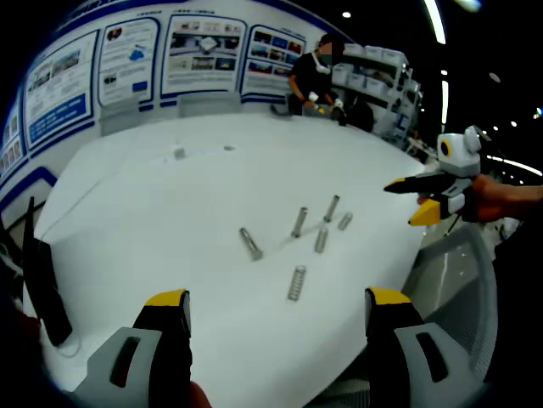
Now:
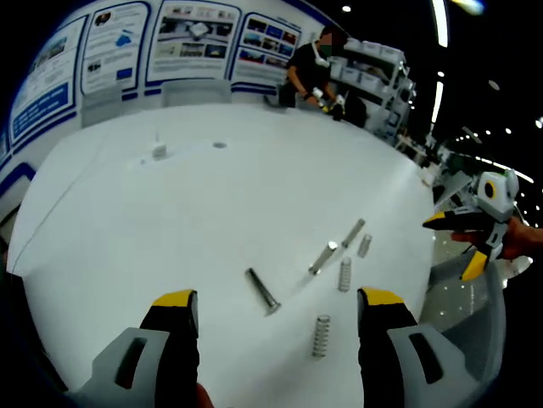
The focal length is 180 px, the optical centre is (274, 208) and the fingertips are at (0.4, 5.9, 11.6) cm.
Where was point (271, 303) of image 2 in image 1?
[257, 250]
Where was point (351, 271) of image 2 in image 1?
[327, 239]
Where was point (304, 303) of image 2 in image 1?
[284, 257]
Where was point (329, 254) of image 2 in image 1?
[304, 216]
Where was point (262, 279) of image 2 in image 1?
[251, 236]
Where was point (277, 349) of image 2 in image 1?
[258, 289]
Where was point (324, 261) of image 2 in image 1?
[301, 223]
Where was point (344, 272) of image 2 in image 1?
[322, 237]
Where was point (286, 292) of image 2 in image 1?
[270, 248]
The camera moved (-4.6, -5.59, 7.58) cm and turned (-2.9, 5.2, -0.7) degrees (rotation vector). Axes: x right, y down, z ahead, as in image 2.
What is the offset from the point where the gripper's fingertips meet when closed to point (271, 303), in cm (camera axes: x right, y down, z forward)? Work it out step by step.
In image 1: (257, 250)
Lens distortion: too large to triangulate
Depth ≈ 17.8 cm
Right of the camera ≈ -0.3 cm
Down from the camera ≈ 10.4 cm
From the fingertips = (right, down, depth) - fingertips = (-0.3, 10.4, 17.8) - (0.4, 5.9, 11.6) = (-0.7, 4.5, 6.2) cm
If I closed now, would that point be between the fingertips? no
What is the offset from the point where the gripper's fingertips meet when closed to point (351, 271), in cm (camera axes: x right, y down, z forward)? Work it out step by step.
In image 1: (327, 239)
Lens distortion: too large to triangulate
Depth ≈ 24.9 cm
Right of the camera ≈ 12.0 cm
Down from the camera ≈ 9.8 cm
From the fingertips = (right, down, depth) - fingertips = (12.0, 9.8, 24.9) - (0.4, 5.9, 11.6) = (11.6, 3.9, 13.3) cm
If I closed now, would that point be between the fingertips? no
